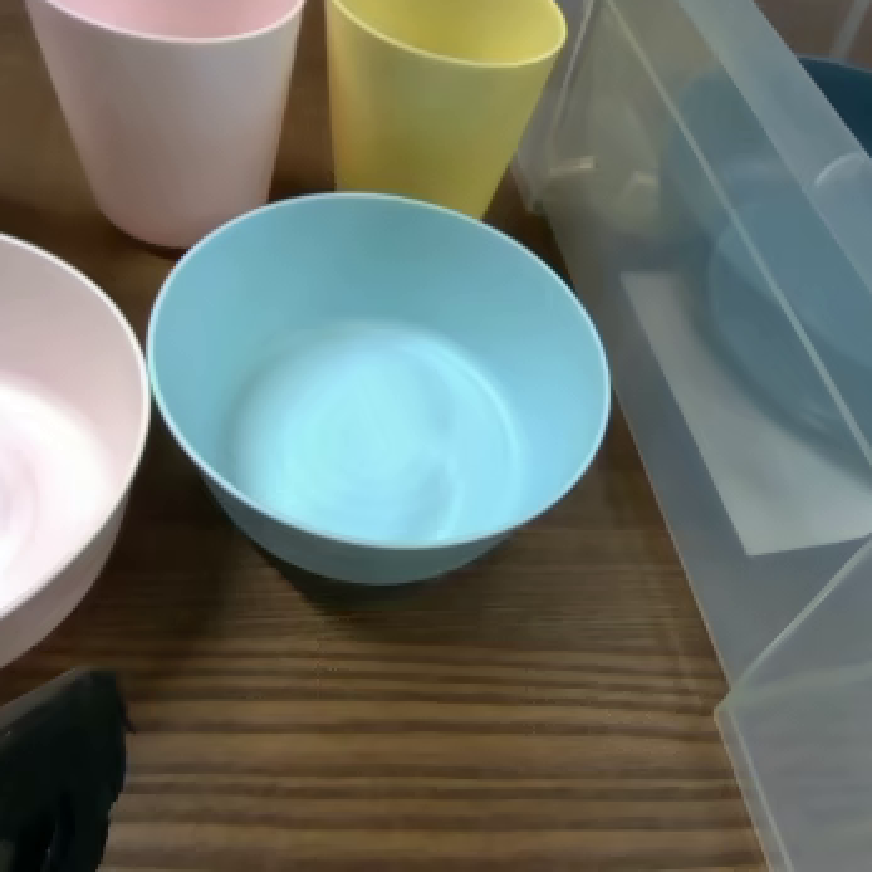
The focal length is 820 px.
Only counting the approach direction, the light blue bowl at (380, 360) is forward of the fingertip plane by 17.7 centimetres.
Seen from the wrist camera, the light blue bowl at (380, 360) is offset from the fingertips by 4.5 centimetres to the left.
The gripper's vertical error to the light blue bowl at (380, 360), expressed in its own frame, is 2.7 centimetres down.
